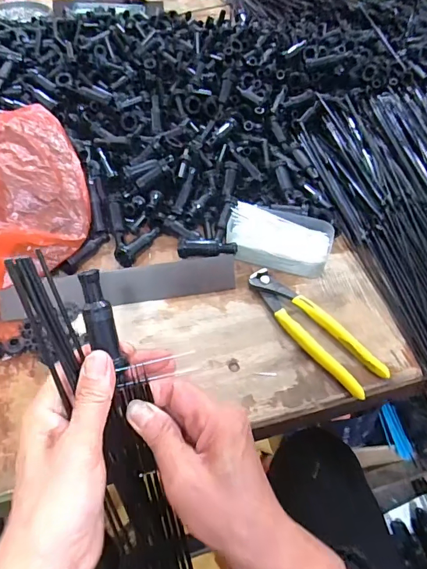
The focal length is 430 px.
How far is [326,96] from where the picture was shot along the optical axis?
0.678 meters

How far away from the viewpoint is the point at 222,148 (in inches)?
23.62

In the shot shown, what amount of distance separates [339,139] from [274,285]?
0.292 metres

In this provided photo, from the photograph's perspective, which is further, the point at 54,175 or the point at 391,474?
the point at 391,474

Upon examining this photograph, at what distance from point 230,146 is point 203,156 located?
0.045 meters

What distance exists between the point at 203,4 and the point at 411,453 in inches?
45.07

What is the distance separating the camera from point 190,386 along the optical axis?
11.05 inches

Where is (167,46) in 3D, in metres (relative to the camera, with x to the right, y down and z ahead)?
(-0.071, -0.364, 0.664)

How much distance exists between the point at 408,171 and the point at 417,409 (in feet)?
1.754

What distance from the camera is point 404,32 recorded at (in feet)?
3.144

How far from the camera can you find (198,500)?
9.54 inches

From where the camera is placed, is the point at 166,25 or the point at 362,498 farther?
the point at 166,25

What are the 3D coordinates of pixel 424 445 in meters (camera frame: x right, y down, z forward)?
(0.428, 0.327, 0.883)

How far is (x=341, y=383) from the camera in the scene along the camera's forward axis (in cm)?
40.4

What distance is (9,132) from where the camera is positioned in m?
0.482

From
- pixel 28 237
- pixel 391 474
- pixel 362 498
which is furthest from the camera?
pixel 391 474

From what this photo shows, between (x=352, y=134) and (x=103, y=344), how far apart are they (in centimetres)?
52.0

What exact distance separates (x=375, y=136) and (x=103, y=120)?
385mm

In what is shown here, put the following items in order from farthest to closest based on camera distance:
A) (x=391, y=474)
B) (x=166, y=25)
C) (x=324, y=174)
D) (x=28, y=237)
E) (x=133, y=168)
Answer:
1. (x=391, y=474)
2. (x=166, y=25)
3. (x=324, y=174)
4. (x=133, y=168)
5. (x=28, y=237)

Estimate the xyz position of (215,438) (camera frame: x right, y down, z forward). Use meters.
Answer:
(0.001, 0.091, 0.257)

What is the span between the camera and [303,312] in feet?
1.497

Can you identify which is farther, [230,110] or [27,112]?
[230,110]

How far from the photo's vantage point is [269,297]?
0.471 metres
